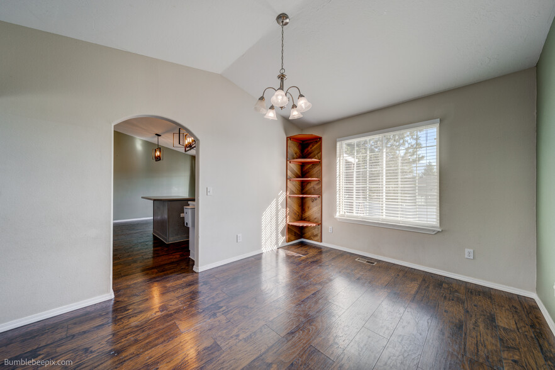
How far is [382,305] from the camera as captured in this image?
6.79ft

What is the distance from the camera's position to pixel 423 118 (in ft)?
9.52

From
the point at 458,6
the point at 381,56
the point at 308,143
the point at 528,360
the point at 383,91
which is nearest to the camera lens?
the point at 528,360

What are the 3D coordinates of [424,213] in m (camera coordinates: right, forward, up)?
(2.02, 2.87, -0.39)

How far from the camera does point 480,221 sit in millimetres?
2473

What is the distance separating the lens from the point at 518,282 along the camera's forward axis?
2262 millimetres

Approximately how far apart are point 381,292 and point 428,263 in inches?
41.4

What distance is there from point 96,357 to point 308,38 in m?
3.28

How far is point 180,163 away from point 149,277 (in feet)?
22.3

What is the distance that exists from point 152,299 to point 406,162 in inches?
142

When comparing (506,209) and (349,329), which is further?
(506,209)

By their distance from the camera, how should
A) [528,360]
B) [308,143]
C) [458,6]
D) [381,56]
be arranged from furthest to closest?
[308,143], [381,56], [458,6], [528,360]

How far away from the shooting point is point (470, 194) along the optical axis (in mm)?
2539

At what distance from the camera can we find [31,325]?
179 cm

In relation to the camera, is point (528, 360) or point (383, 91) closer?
point (528, 360)

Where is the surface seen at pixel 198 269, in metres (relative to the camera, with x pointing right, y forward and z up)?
(-1.08, 2.86, -1.15)

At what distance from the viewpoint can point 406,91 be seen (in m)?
2.82

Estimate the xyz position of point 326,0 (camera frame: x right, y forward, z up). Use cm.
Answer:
(43, 183, 162)

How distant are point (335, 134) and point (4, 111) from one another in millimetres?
4001

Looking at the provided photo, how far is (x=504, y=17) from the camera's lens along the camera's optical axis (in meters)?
1.74

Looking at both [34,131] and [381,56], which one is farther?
[381,56]

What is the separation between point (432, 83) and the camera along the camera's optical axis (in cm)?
261

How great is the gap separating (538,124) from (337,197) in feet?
8.06
